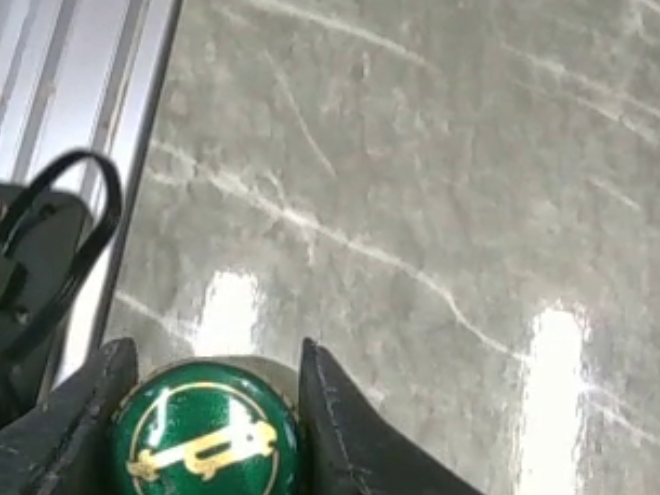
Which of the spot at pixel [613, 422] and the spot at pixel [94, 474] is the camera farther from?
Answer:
The spot at pixel [613, 422].
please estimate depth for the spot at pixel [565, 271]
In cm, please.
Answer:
30.6cm.
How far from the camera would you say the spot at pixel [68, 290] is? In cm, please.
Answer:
30.1cm.
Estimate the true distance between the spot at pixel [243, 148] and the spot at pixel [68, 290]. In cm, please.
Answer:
8.6cm.
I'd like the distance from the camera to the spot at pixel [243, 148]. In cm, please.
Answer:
32.8cm.
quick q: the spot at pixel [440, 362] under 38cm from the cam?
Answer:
Yes.
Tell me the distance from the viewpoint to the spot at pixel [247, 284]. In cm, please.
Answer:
31.1cm.
